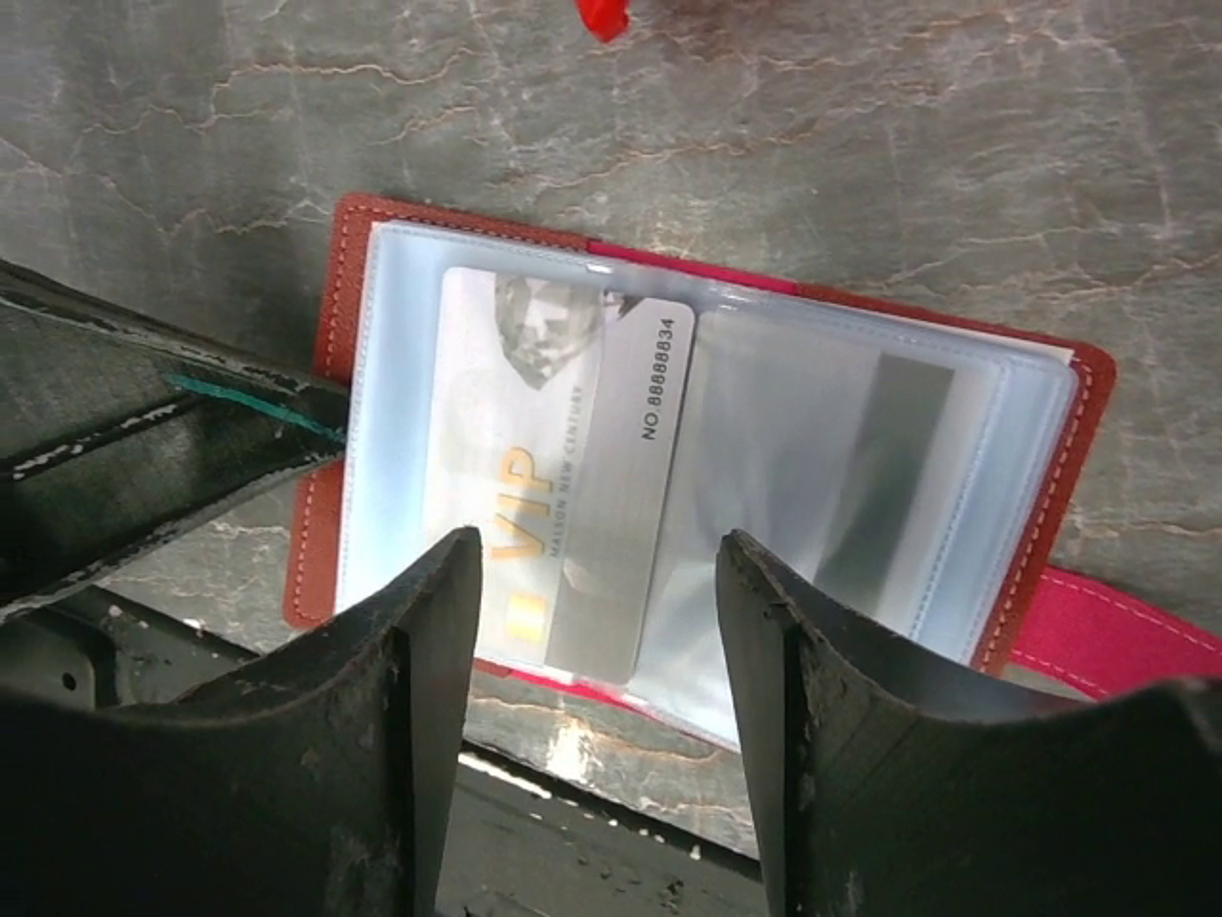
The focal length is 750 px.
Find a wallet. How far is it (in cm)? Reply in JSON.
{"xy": [596, 402], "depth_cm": 15.5}
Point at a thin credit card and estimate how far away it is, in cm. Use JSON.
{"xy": [558, 377], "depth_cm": 15.6}
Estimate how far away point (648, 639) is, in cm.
16.5
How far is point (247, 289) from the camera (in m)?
0.191
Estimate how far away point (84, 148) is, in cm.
19.9
